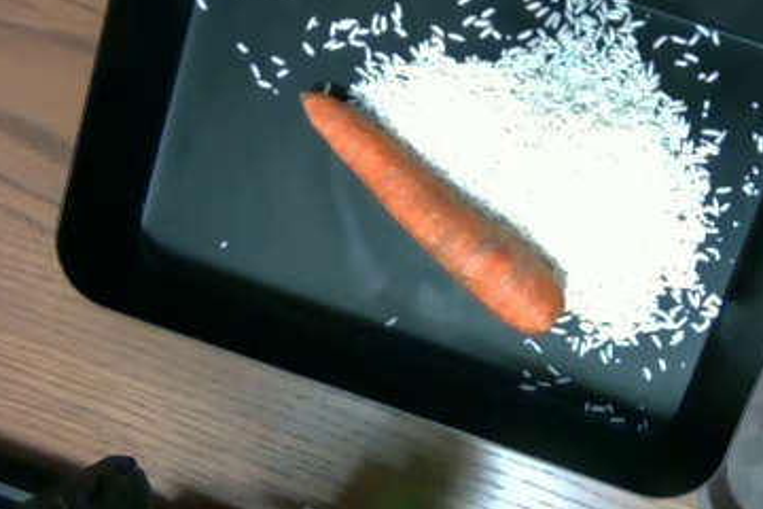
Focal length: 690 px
To get to the small orange carrot in this view, which way must the flat black rectangular tray at (x=213, y=183) slide, left or right? Answer: right
Is the small orange carrot too wide to fit between the fingers when they open to 4 cm? Yes or no? Answer: no
